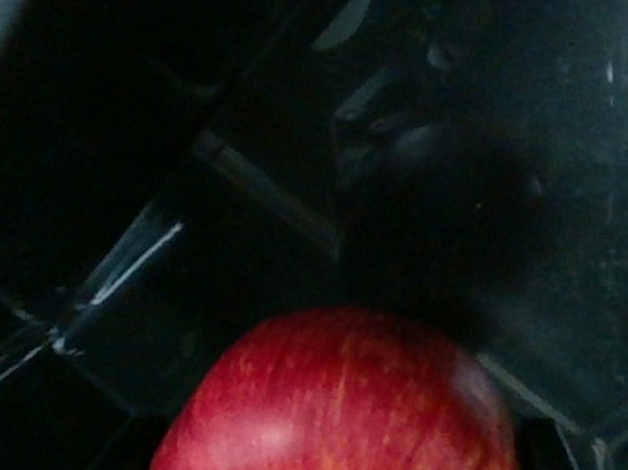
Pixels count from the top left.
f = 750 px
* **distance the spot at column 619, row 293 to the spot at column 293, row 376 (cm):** 9.4
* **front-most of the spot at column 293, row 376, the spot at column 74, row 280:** spot at column 293, row 376
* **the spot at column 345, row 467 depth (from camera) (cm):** 11.8
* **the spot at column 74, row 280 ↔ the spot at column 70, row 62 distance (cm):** 12.5
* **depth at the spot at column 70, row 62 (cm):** 10.5
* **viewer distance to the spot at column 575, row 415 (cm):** 19.5
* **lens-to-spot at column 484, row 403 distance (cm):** 13.0
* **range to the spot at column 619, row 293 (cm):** 17.8
